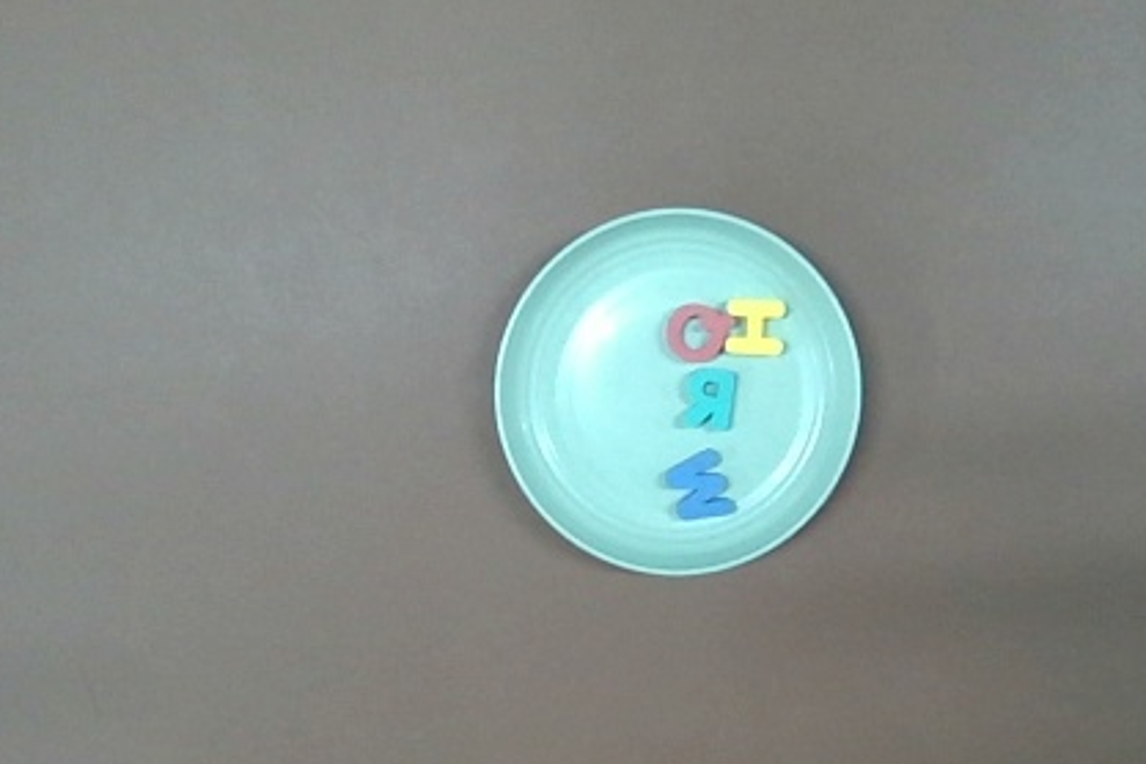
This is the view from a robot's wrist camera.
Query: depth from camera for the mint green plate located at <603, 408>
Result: Approximately 60 centimeters.
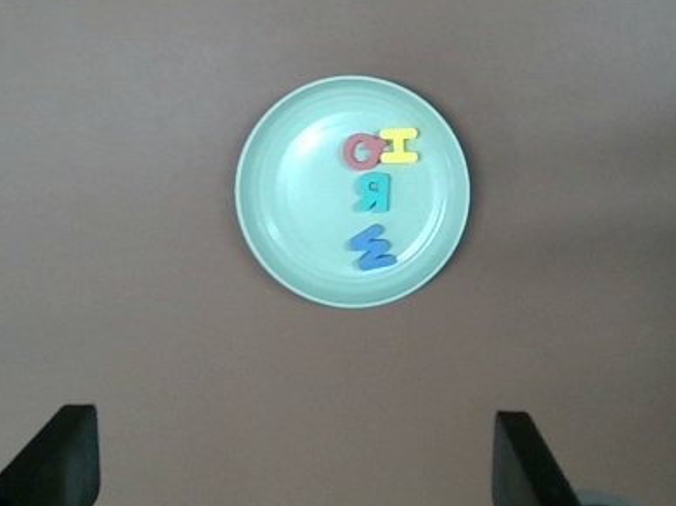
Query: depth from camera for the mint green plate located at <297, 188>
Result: Approximately 59 centimeters.
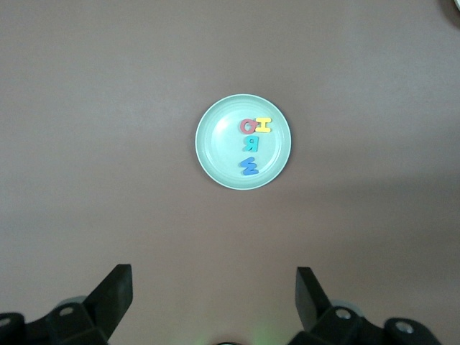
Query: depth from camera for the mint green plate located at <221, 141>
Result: Approximately 60 centimeters.
